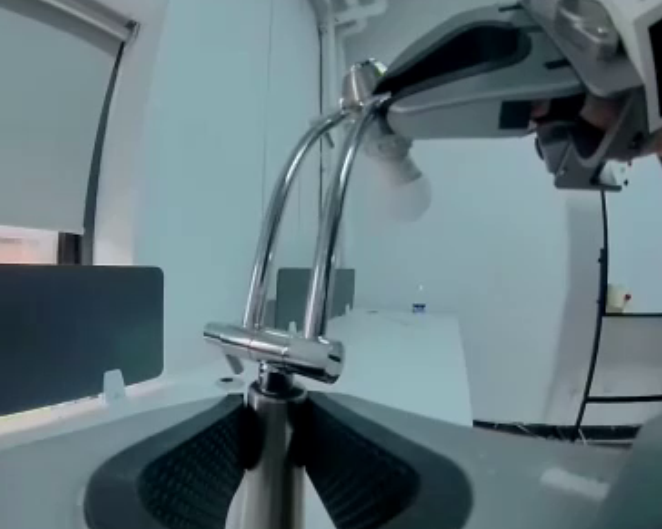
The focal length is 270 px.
Q1. How much distance separates the camera from the spot at (350, 309)?
(A) 161 centimetres
(B) 90 centimetres
(C) 50 centimetres
(D) 288 centimetres
A1. A

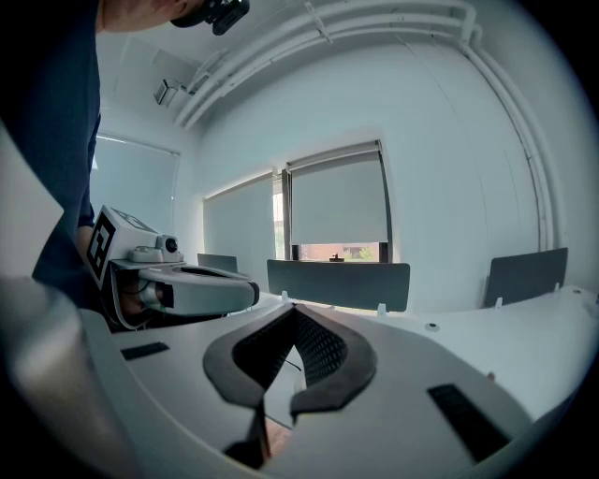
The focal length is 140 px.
Q2. How much distance separates the camera from the spot at (282, 300)?
(A) 152 centimetres
(B) 86 centimetres
(C) 268 centimetres
A2. B

